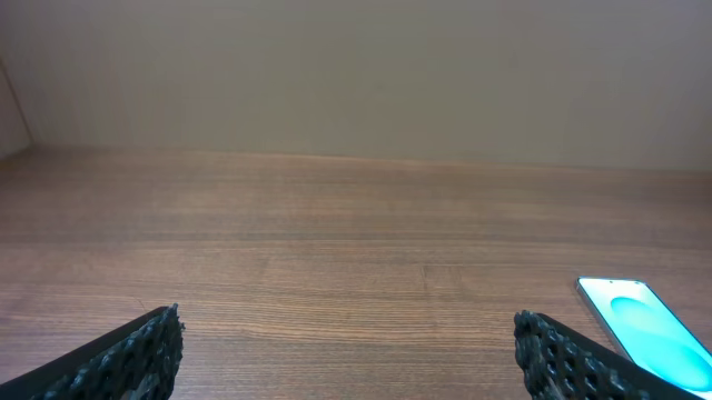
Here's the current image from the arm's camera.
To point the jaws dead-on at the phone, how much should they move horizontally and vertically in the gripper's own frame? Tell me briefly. Shift 25.7 cm right and 17.0 cm down.
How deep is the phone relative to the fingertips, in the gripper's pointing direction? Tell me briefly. 16.2 cm forward.
